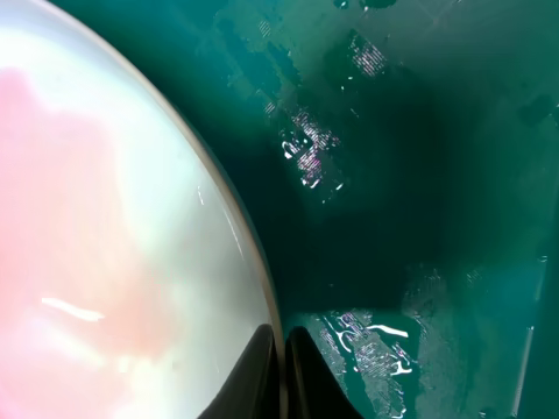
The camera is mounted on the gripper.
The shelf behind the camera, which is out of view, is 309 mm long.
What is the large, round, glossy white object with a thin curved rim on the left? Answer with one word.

Plate

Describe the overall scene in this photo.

A large, glossy white round dish with a pinkish-red tint on its surface fills the left side of the view. It rests over a shiny dark green surface that looks wet and has patchy bright reflections. The dark tips of a gripper are at the rim of the dish at the bottom of the photo.

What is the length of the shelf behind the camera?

309 mm

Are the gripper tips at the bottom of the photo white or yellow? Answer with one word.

Black

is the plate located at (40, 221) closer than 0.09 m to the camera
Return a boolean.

False

